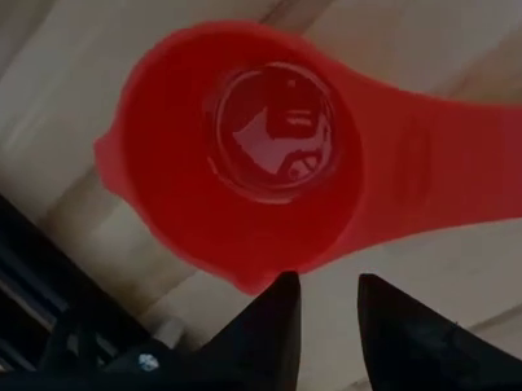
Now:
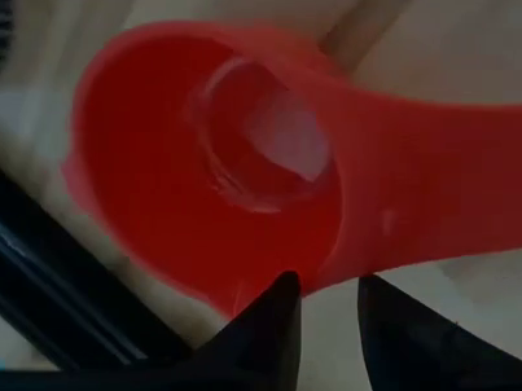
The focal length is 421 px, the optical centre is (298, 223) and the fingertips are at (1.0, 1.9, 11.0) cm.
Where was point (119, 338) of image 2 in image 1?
[54, 300]
